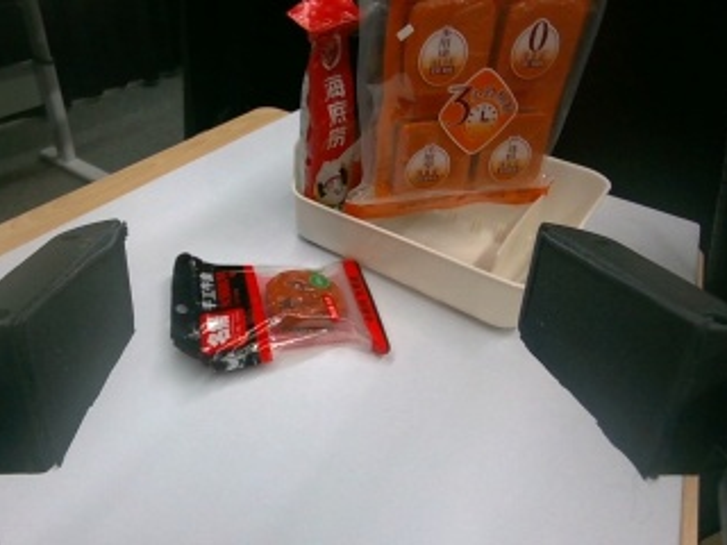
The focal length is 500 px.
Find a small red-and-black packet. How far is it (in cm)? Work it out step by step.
Pixel: (273, 312)
Opposite edges: (171, 312), (378, 312)
Size in pixels = 378 − 171 = 207 px
True size ≈ 15.3 cm
Depth = focal length × true size ÷ size in pixels = 500 × 15.3 ÷ 207 = 37.0 cm
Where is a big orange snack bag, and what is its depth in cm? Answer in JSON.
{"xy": [466, 96], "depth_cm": 36.2}
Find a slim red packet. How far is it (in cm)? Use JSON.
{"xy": [328, 107], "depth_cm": 38.4}
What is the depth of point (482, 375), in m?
0.347
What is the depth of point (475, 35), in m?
0.343
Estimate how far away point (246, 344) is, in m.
0.336
